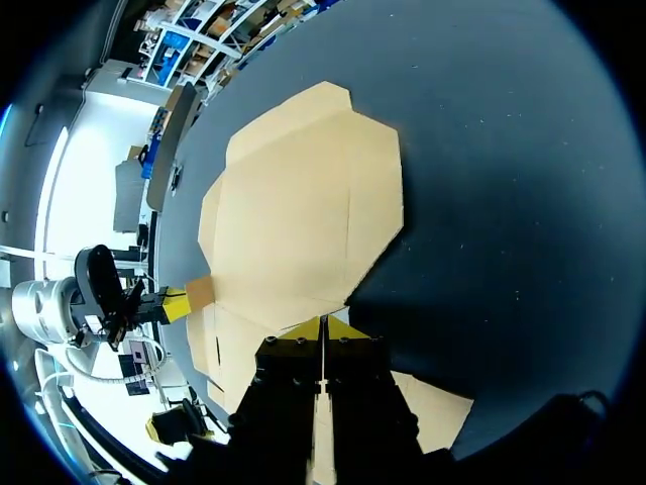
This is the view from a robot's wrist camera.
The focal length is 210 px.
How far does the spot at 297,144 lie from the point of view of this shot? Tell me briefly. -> The spot at 297,144 sits about 167mm away.
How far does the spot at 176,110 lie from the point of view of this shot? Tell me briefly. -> The spot at 176,110 sits about 1290mm away.
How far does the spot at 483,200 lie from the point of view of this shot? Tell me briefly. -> The spot at 483,200 sits about 84mm away.
